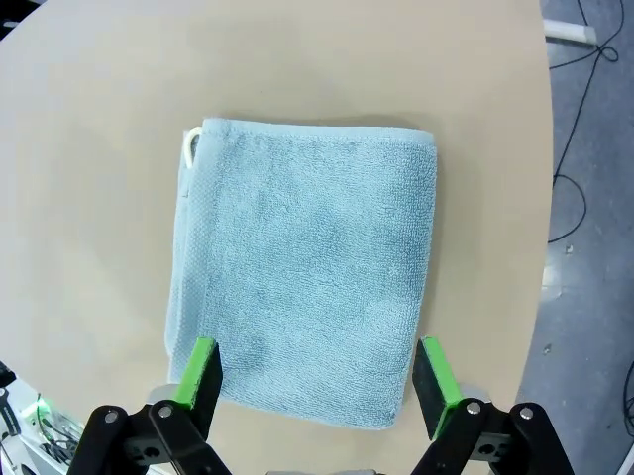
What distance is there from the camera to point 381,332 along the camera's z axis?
0.638 ft

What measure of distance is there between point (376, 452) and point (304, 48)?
29.6cm

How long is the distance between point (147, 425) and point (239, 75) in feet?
0.726

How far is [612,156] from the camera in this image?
814 mm

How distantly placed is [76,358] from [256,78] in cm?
38.3

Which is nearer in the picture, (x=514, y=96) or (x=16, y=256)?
(x=514, y=96)

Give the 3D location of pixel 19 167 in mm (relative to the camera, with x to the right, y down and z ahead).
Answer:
(-391, -100, 344)

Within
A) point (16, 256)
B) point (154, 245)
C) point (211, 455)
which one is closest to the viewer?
point (211, 455)

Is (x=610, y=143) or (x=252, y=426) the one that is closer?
(x=252, y=426)

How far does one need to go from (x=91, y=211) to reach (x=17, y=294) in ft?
0.887

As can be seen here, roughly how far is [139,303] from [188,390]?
22.3cm

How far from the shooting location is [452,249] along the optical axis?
20.3 cm

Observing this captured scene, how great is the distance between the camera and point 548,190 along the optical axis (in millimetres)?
179

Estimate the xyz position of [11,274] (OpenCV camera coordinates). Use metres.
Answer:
(-0.459, 0.045, 0.393)

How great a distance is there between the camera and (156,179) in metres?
0.264

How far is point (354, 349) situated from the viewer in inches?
7.95

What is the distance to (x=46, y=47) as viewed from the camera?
0.986ft

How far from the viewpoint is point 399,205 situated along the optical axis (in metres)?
0.179

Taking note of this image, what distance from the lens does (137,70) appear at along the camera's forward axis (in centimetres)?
25.5

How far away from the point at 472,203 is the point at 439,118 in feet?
0.175

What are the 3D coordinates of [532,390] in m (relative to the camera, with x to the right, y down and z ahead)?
(0.754, 0.514, 1.029)

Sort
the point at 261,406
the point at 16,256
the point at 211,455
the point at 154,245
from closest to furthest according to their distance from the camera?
the point at 211,455
the point at 261,406
the point at 154,245
the point at 16,256

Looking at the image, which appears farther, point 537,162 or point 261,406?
point 261,406
